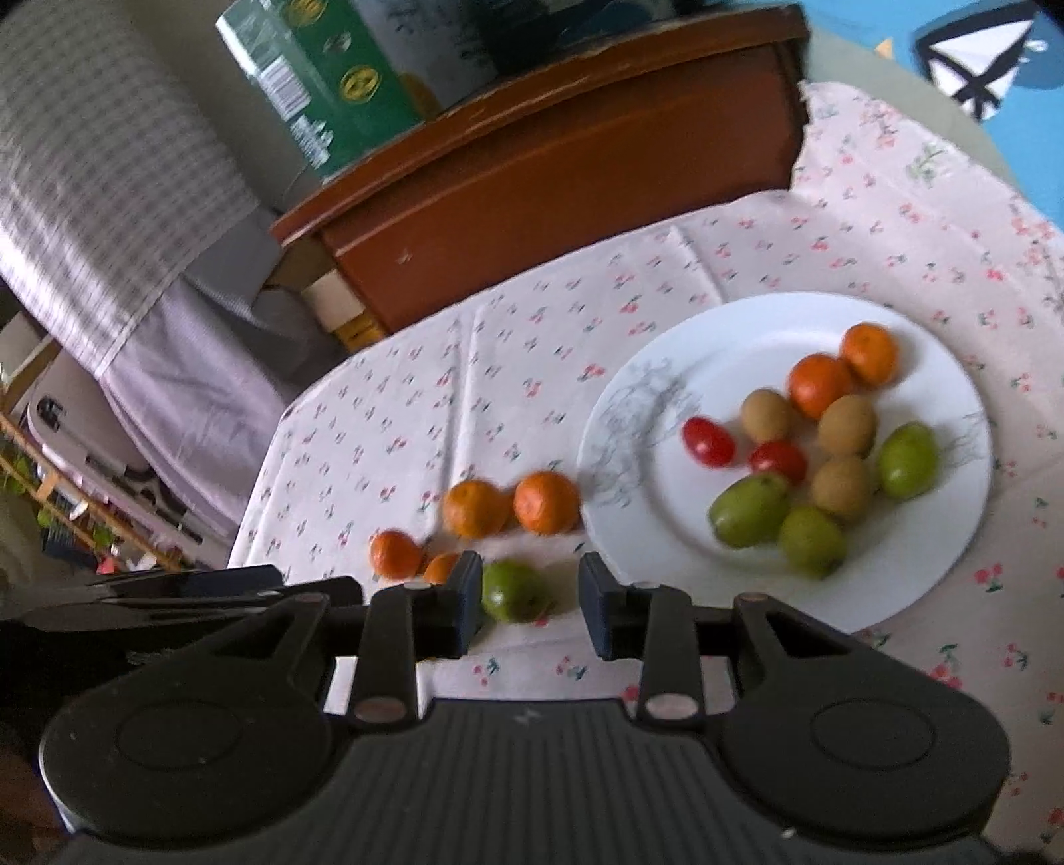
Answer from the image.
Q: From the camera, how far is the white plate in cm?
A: 22.8
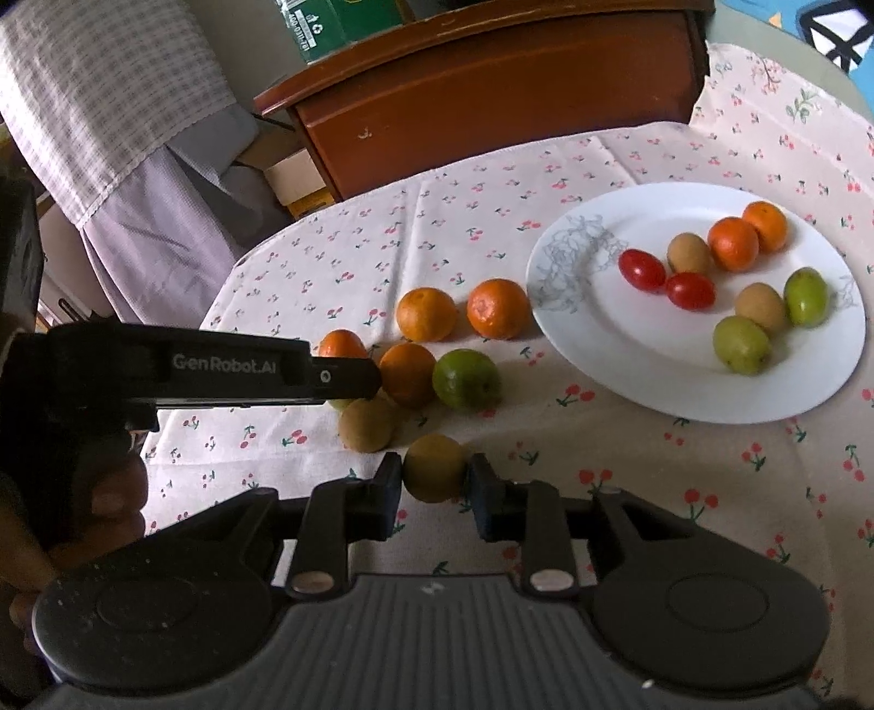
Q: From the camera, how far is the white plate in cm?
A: 18.2
